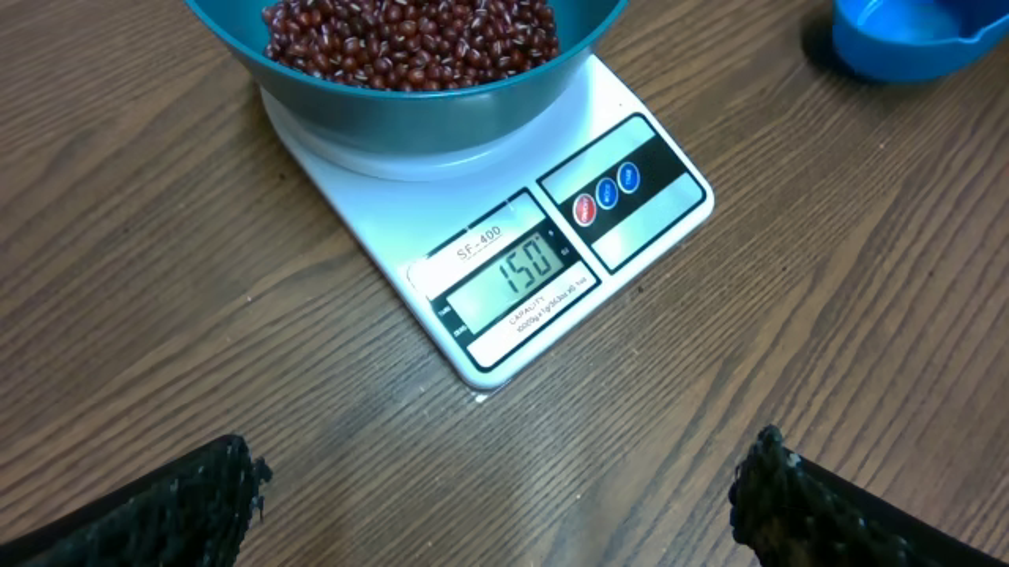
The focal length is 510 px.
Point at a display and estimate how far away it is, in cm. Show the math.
Position in the image: (527, 265)
Edge pixels: (459, 315), (550, 247)
Size in pixels = sqrt((550 - 459)^2 + (315 - 247)^2) = 114 px
Real size ≈ 5.1 cm
Distance = focal length * real size / size in pixels = 510 * 5.1 / 114 = 22.8 cm
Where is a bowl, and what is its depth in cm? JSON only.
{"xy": [372, 120], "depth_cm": 16.6}
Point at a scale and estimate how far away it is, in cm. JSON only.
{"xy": [510, 229], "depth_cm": 22.9}
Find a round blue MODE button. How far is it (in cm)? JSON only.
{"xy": [628, 175], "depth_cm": 24.4}
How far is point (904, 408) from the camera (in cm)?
24.0
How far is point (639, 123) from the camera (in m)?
0.252
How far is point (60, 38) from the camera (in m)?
0.261
